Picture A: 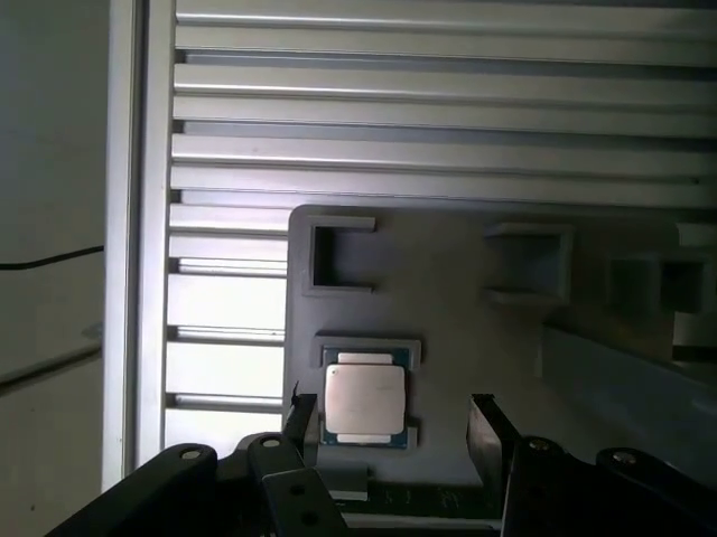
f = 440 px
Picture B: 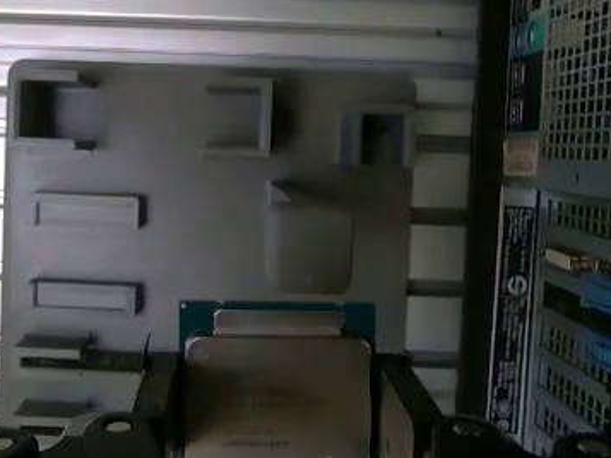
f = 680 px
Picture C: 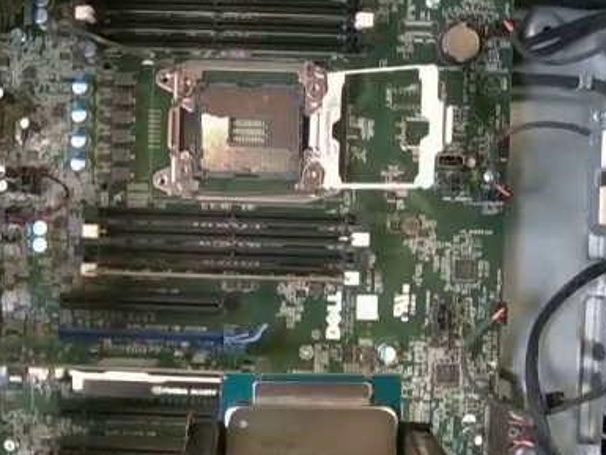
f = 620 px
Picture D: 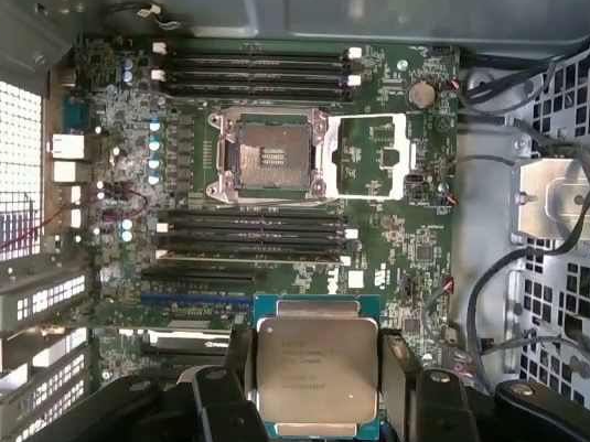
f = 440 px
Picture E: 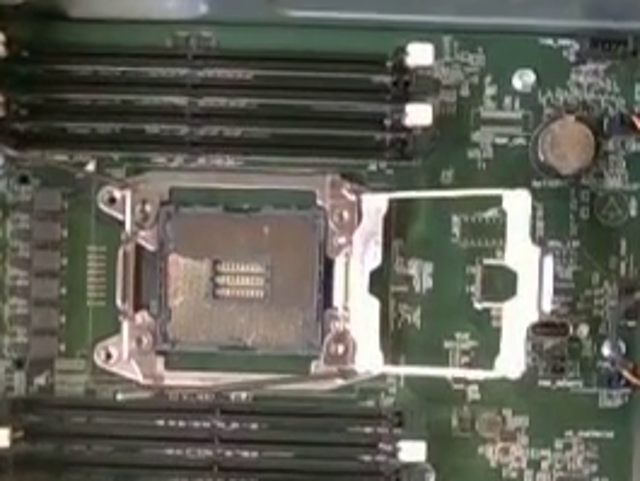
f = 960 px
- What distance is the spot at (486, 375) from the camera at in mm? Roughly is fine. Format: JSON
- {"answer_mm": 311}
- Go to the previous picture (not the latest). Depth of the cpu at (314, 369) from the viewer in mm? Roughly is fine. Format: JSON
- {"answer_mm": 156}
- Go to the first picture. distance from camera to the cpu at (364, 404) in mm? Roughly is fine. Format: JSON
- {"answer_mm": 233}
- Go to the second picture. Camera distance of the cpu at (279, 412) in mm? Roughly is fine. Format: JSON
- {"answer_mm": 159}
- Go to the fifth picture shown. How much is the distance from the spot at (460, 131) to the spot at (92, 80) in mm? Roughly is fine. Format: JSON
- {"answer_mm": 132}
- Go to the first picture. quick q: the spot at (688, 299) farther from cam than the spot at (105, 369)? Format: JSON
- {"answer": false}
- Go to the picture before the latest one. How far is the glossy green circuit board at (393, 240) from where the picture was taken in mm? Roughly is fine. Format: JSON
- {"answer_mm": 349}
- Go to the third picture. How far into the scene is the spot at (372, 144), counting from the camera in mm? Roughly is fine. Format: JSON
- {"answer_mm": 349}
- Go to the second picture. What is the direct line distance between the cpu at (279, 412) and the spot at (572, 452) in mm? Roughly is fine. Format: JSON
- {"answer_mm": 67}
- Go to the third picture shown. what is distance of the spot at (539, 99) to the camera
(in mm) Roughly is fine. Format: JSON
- {"answer_mm": 371}
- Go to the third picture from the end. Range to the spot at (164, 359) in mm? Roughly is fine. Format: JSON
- {"answer_mm": 340}
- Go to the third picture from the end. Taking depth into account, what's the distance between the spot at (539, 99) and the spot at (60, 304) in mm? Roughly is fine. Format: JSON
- {"answer_mm": 295}
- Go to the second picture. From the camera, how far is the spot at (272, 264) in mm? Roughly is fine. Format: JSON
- {"answer_mm": 227}
